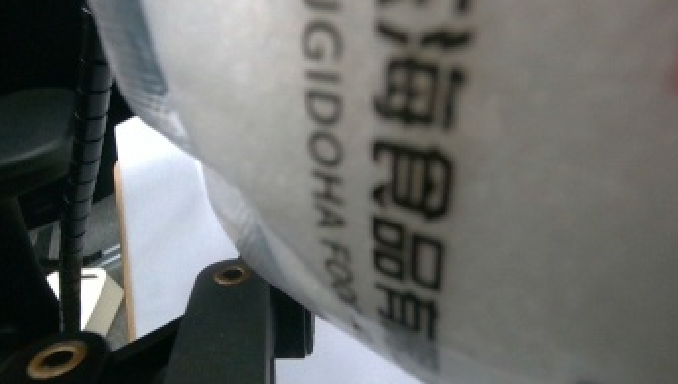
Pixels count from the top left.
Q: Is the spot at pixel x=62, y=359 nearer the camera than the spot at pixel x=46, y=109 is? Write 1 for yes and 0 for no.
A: 1
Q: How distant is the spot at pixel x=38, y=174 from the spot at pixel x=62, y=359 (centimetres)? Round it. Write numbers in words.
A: Eighteen centimetres.
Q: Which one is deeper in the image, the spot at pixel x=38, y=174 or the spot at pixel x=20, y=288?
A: The spot at pixel x=20, y=288.
